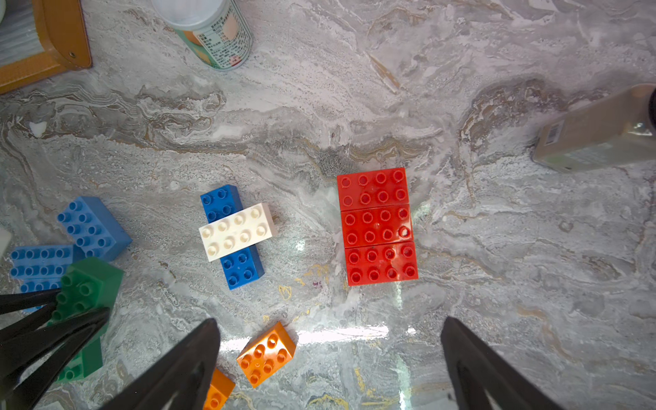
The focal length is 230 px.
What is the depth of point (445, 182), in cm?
24.9
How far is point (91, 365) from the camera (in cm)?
24.0
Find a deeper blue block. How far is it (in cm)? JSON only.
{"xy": [90, 224], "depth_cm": 24.0}
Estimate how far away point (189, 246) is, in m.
0.254
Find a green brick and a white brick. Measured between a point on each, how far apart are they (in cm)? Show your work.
Green brick: at (85, 363), depth ≈ 23.6 cm
White brick: at (237, 231), depth ≈ 21.4 cm
Difference across the image ≈ 21.0 cm
Depth difference = 23.6 - 21.4 = 2.2 cm
Straight-line distance = √(difference across the image² + depth difference²) = √(21.0² + 2.2²) = 21.1 cm
